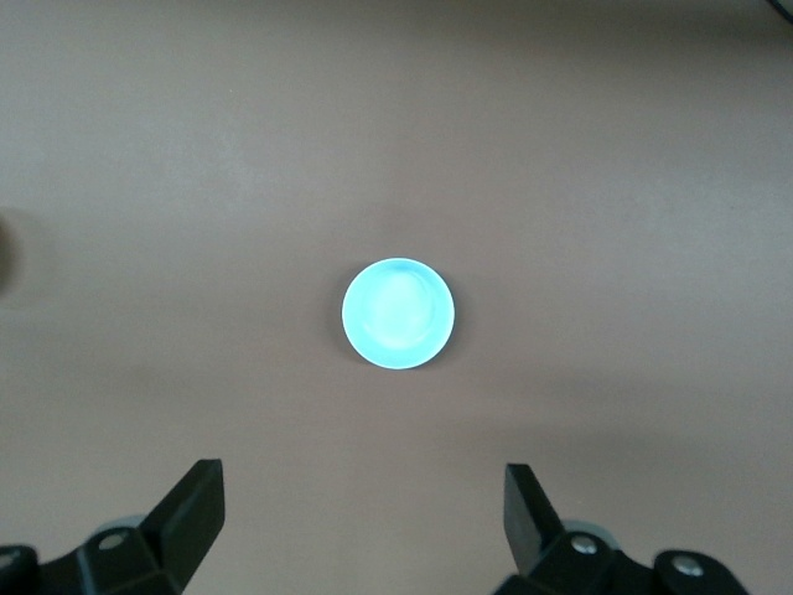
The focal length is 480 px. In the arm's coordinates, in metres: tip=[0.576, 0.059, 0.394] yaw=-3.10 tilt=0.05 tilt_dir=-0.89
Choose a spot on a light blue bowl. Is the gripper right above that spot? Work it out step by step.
Light blue bowl: pixel (398, 309)
Where the gripper would land: (397, 325)
Error right in the picture: about 0.001 m
Error up in the picture: about 0.019 m
Picture right, in the arm's axes = (cos(yaw), sin(yaw)) = (cos(-3.10), sin(-3.10)) = (-0.999, -0.042)
Picture up, in the arm's axes = (-sin(yaw), cos(yaw)) = (0.042, -0.999)
Move = error right * picture right + error up * picture up = 0.001 * (-0.999, -0.042) + 0.019 * (0.042, -0.999) = (0.000, -0.019) m
New position = tip + move = (0.576, 0.059) + (0.000, -0.019) = (0.576, 0.040) m
Length of the move = sqrt(0.000^2 + (-0.019)^2) = 0.019 m
Lined up (within 0.02 m)? 0.019 < 0.02, so yes
